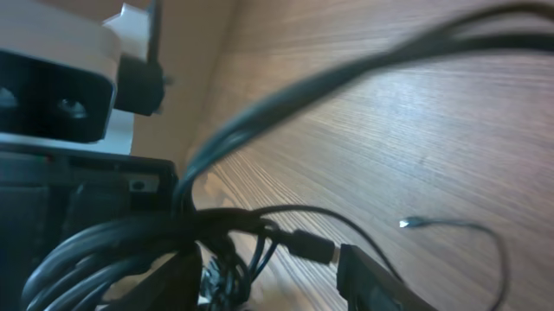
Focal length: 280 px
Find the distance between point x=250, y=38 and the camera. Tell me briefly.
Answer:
Somewhere near 72 centimetres.
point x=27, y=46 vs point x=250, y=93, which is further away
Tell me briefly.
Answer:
That's point x=250, y=93.
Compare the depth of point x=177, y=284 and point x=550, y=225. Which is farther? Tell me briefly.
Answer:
point x=550, y=225
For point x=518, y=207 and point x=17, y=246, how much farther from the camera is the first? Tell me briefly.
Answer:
15 centimetres behind.
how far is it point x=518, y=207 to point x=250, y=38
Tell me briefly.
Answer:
Estimated: 65 centimetres.
